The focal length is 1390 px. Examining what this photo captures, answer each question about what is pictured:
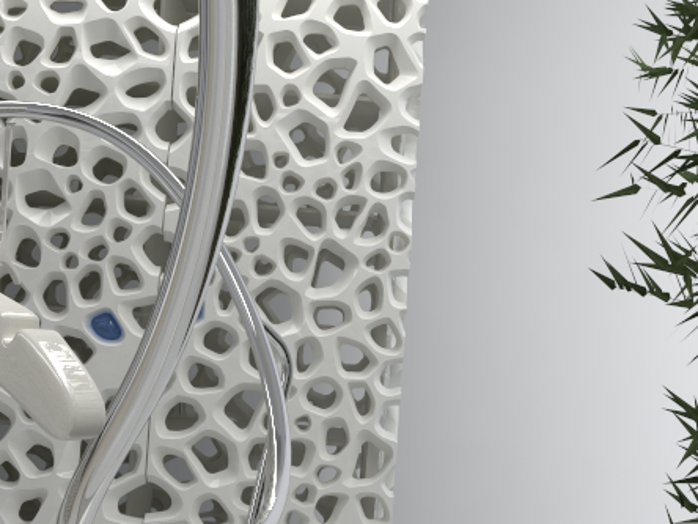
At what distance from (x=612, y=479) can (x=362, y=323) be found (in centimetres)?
285

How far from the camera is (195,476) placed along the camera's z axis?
5.61m

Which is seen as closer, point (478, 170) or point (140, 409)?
point (140, 409)

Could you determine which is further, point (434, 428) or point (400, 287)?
point (434, 428)

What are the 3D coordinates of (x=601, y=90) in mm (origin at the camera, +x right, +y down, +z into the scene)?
(1444, -979, 7967)

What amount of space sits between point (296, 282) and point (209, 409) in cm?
62

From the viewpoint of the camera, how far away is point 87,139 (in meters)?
5.65

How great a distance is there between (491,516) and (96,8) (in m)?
3.75

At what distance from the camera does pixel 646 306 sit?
7.92m

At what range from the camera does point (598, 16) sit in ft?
26.2

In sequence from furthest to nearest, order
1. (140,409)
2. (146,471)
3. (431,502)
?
(431,502)
(146,471)
(140,409)

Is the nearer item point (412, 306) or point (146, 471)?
point (146, 471)

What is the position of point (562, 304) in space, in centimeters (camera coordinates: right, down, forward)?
(122, 24, 791)

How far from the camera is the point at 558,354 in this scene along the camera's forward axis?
7.90 m

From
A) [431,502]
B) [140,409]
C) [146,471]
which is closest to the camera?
[140,409]

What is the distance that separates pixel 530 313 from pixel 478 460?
884 mm

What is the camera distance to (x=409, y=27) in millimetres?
5687

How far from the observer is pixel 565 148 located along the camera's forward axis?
26.1 ft

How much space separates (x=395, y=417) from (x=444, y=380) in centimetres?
216

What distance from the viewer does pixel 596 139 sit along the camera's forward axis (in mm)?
7954

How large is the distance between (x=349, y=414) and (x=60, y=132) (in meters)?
1.62

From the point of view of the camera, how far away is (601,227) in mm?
7937

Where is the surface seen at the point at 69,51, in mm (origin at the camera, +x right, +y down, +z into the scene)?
(-1333, -1005, 6810)
